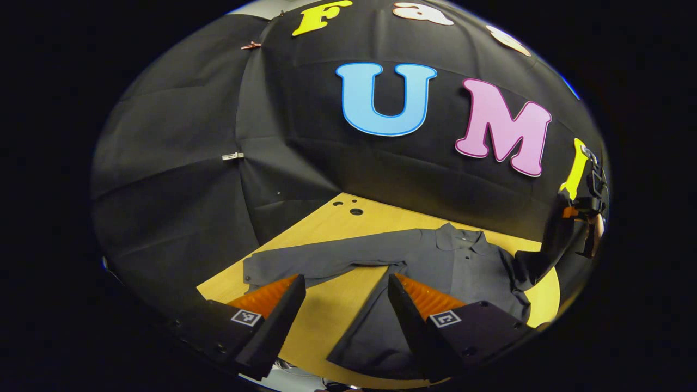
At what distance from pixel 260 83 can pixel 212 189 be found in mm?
610

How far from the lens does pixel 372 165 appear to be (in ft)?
2.16

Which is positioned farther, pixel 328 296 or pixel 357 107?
pixel 357 107

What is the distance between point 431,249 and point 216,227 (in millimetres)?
864

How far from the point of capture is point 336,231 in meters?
0.56

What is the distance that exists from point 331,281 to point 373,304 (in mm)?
116

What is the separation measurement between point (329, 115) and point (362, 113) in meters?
0.14

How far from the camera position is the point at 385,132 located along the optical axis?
0.54 m

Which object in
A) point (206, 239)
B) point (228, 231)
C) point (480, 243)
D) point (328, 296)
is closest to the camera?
point (328, 296)

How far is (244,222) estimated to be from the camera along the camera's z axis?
0.73m

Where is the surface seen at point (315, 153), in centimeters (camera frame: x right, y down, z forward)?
(-14.1, -23.6, 74.2)

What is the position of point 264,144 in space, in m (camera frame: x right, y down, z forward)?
(-0.384, -0.300, 0.711)

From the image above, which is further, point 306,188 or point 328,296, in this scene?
point 306,188

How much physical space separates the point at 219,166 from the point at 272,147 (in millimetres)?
272

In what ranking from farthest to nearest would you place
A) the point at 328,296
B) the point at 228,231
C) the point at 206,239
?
1. the point at 228,231
2. the point at 206,239
3. the point at 328,296

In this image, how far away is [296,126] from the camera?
68.9cm

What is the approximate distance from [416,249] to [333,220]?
1.009ft

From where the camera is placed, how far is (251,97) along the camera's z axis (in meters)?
0.59

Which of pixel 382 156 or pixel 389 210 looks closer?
pixel 382 156

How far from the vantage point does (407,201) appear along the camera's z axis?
68.7 cm

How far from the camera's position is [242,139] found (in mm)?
647

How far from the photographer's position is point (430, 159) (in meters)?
0.53

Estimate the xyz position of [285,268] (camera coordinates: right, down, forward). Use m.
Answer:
(-0.155, 0.193, 0.386)
